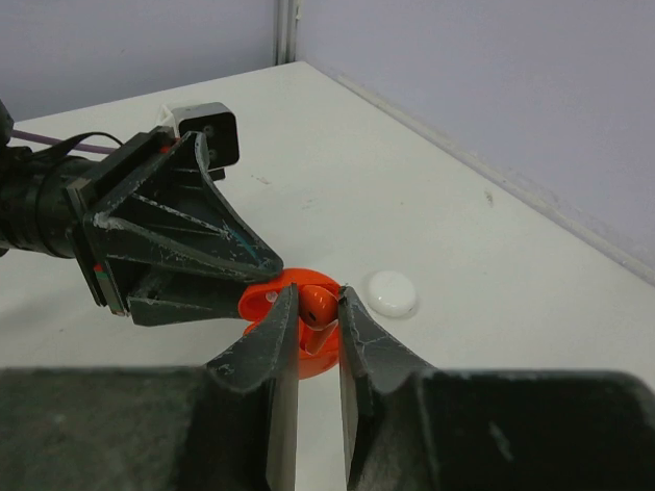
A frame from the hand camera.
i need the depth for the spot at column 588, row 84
43.3 centimetres.
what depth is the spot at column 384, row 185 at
52.3 centimetres.
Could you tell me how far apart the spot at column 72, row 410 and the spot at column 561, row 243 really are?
54.9 centimetres.
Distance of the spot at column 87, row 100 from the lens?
60.7 centimetres.
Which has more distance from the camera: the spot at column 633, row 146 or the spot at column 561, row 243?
The spot at column 561, row 243.
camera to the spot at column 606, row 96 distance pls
42.6 centimetres.
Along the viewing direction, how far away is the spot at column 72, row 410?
3.2 centimetres.
